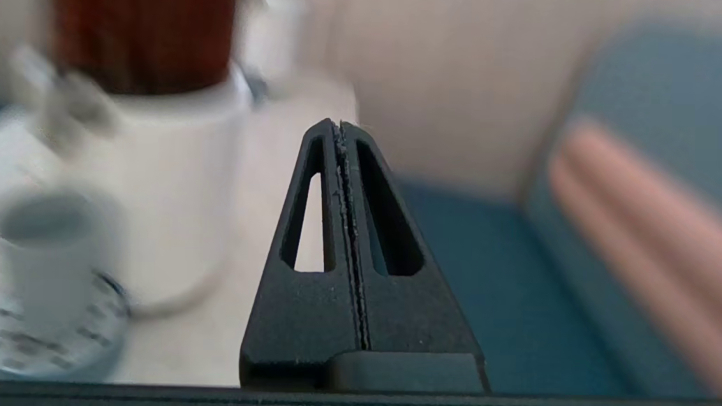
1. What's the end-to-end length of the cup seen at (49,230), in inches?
It's 4 inches long.
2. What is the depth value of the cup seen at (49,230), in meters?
Approximately 0.37 meters.
